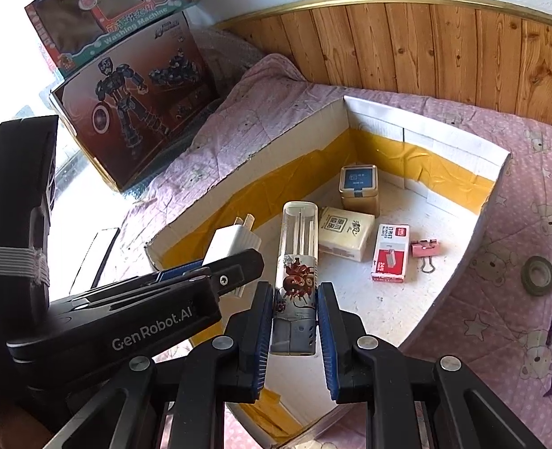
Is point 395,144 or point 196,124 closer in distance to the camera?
point 395,144

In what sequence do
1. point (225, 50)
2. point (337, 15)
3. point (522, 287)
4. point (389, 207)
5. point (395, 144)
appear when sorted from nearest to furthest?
point (522, 287)
point (395, 144)
point (389, 207)
point (337, 15)
point (225, 50)

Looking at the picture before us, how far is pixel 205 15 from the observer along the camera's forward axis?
66.1cm

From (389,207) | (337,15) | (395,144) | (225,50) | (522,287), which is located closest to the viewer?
(522,287)

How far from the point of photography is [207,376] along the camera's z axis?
6.4 cm

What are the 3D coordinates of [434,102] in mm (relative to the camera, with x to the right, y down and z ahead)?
(316, -244, 447)

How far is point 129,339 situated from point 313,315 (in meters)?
0.072

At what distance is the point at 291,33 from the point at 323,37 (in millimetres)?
94

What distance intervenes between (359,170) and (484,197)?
0.157 m

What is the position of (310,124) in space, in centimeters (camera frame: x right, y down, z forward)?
(4.1, -11.9, 31.3)

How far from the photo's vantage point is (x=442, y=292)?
0.148 m

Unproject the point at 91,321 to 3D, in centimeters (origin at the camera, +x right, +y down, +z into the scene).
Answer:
(-5.6, 2.9, 6.6)

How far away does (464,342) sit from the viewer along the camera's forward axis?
20.3cm

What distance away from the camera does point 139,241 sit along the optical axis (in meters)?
0.469

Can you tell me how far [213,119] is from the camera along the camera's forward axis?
0.632 meters

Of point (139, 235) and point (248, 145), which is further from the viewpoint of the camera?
point (248, 145)

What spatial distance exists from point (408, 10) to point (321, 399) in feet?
2.038

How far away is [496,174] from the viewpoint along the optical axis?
0.672ft

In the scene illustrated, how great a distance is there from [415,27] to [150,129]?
679 mm

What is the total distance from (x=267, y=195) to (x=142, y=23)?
0.628 meters

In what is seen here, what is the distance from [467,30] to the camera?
1.023 ft

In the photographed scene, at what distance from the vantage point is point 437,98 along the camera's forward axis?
1.541 feet

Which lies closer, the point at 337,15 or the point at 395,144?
the point at 395,144
